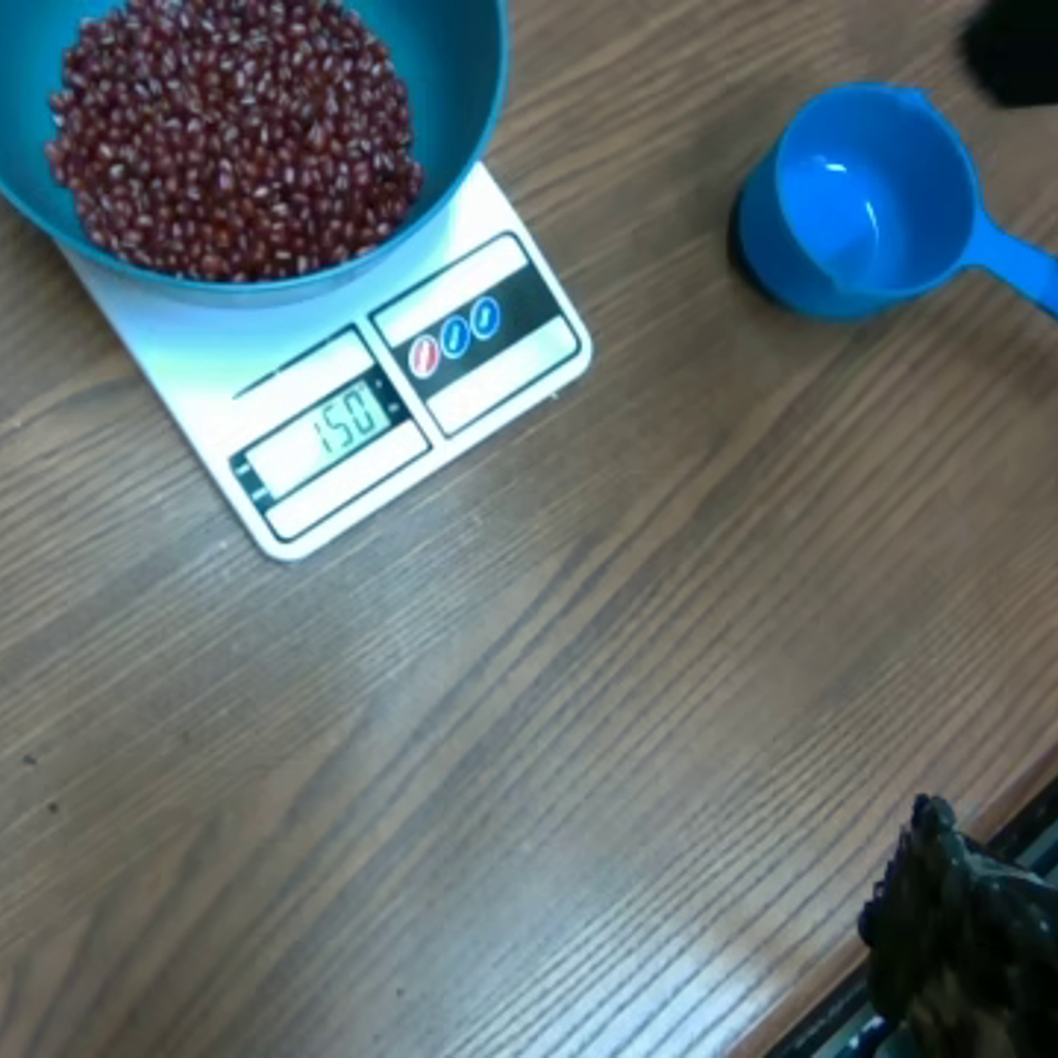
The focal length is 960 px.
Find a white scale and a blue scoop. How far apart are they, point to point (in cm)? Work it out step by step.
White scale: pixel (336, 392), depth ≈ 35.6 cm
Blue scoop: pixel (865, 224), depth ≈ 41.3 cm
Difference in the image plane ≈ 23.8 cm
Depth difference = 41.3 - 35.6 = 5.7 cm
Distance = sqrt(difference in the image plane^2 + depth difference^2) = sqrt(23.8^2 + 5.7^2) = 24.5 cm
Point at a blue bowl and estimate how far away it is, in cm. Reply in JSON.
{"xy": [16, 77], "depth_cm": 30.8}
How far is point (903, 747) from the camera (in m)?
0.40
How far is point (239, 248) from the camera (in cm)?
31.4
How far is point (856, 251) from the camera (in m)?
0.41
